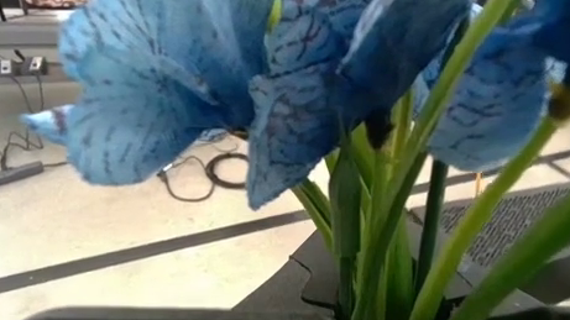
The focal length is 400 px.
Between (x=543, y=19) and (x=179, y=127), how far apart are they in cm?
7.5

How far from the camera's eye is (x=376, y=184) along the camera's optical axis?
8.3 cm

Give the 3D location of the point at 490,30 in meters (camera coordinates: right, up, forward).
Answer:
(0.038, 0.024, 0.070)

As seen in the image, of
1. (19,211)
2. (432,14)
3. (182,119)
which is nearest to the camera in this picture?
(432,14)

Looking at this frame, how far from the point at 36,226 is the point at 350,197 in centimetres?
182.2

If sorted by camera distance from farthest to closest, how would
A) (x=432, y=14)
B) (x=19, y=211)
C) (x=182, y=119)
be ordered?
(x=19, y=211), (x=182, y=119), (x=432, y=14)

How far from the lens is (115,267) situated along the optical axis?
1469mm

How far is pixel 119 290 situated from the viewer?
1.381 metres

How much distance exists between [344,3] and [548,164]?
272.4cm

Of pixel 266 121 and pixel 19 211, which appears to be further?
pixel 19 211

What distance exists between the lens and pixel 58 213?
5.558ft

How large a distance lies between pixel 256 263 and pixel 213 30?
58.88 inches

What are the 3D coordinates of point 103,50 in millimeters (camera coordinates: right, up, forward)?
(-39, 24, 90)

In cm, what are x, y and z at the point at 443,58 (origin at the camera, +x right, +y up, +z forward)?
(3.2, 2.0, 7.7)

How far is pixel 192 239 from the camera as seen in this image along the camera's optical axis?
5.291 ft

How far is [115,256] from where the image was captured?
1509 millimetres

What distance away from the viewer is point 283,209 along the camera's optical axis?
1.810 metres

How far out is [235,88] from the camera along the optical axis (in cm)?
8.9

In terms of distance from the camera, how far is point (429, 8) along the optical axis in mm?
71

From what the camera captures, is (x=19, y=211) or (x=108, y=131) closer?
(x=108, y=131)

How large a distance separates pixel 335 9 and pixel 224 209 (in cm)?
174.3

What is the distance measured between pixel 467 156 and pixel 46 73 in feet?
8.551
